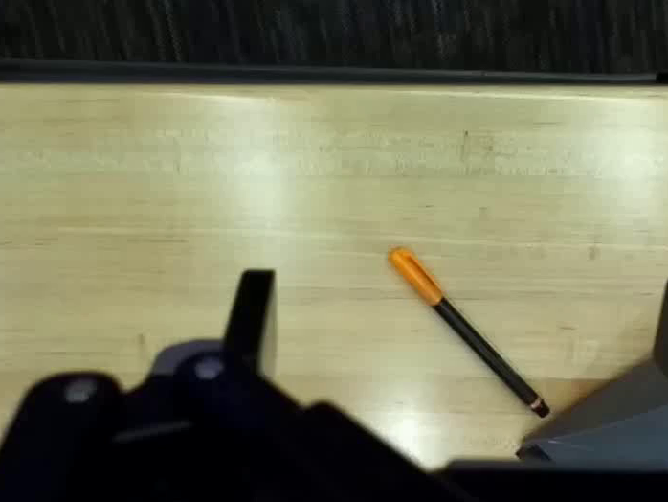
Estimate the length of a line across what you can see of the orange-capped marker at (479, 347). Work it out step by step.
Real size ≈ 14.6 cm
Opposite edges: (392, 249), (542, 417)
Size in pixels = √((542 - 392)² + (417 - 249)²) = 225 px
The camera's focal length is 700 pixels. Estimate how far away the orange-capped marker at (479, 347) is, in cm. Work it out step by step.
Depth = focal length × real size / size in pixels = 700 × 14.6 / 225 = 45.4 cm
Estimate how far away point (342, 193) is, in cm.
42.6
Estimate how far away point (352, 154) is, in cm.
42.0
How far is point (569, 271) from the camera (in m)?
0.434
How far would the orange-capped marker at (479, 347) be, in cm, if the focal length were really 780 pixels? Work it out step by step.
Depth = focal length × real size / size in pixels = 780 × 14.6 / 225 = 50.6 cm
